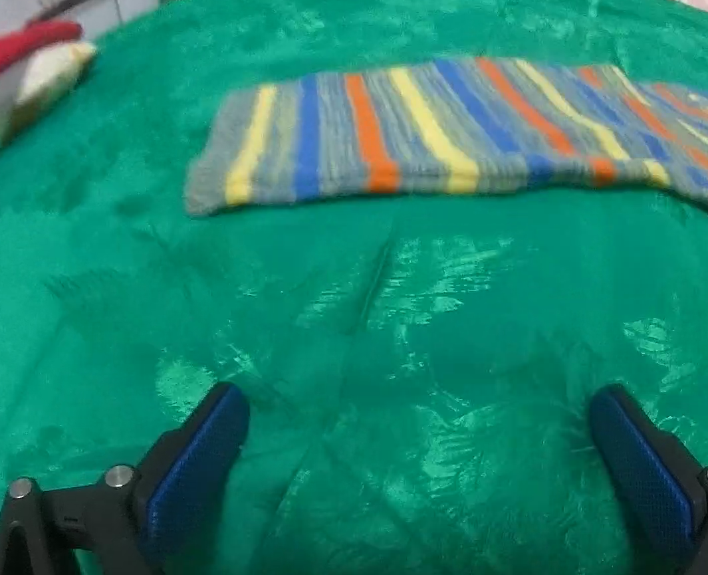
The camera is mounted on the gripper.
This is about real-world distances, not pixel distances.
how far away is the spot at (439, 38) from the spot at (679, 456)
about 0.297 m
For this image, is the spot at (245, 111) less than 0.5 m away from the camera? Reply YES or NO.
YES
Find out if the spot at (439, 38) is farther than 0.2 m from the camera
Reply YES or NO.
YES
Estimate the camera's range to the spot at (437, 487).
about 0.092 m
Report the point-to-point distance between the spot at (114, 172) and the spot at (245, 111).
about 0.084 m
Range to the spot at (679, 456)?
about 0.061 m
